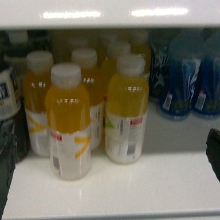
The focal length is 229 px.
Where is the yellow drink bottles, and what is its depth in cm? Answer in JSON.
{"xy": [67, 117], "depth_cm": 30.5}
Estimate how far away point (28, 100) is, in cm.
35.2
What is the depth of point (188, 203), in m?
0.337
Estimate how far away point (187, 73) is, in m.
0.451
